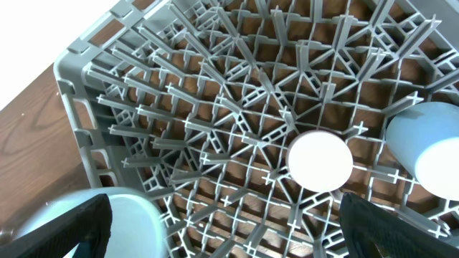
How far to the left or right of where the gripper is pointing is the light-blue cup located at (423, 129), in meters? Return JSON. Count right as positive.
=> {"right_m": 0.175}
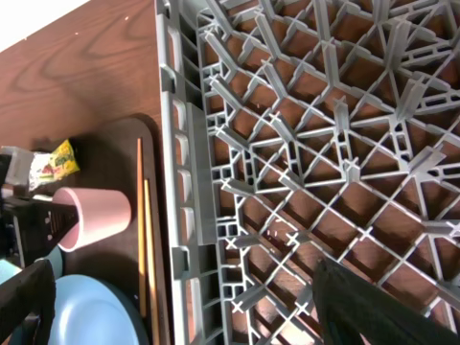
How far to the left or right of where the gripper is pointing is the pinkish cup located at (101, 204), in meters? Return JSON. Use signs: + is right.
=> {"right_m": -0.110}
